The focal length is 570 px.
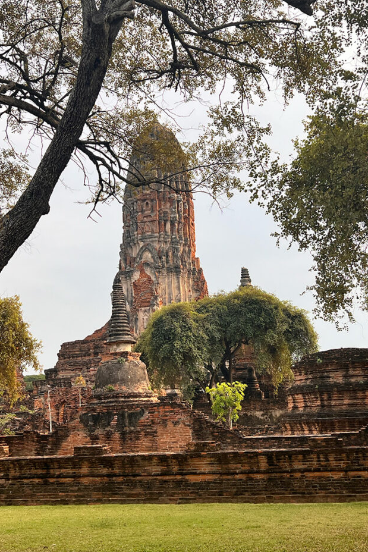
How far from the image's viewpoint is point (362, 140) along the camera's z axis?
22.0ft

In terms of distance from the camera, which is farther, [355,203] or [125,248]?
[125,248]

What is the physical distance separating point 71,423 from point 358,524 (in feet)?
32.9

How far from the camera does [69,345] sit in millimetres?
40872

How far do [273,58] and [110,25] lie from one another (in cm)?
295

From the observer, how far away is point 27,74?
850cm

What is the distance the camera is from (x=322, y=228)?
735 cm

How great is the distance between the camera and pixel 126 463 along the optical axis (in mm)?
9300

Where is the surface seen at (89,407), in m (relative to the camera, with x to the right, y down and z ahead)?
(-2.77, 3.86, 16.60)

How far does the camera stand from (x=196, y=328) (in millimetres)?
30925

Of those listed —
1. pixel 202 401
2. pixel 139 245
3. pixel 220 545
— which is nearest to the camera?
pixel 220 545

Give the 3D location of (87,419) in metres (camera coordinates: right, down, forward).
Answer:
(-2.64, 3.90, 15.45)

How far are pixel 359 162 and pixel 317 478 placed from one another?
4732mm

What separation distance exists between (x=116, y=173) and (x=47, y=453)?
28.7ft

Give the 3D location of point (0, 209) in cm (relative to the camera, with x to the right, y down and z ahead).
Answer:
(-327, -118, 1015)

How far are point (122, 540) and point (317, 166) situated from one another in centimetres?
489

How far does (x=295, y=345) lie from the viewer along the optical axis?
31986mm

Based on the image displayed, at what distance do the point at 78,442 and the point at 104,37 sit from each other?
11041mm

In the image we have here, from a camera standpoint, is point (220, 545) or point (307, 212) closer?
point (220, 545)

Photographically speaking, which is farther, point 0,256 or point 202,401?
point 202,401

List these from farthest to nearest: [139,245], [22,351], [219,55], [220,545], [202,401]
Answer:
[139,245]
[202,401]
[22,351]
[219,55]
[220,545]

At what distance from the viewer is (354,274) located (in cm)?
784

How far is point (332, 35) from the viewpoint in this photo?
768 centimetres
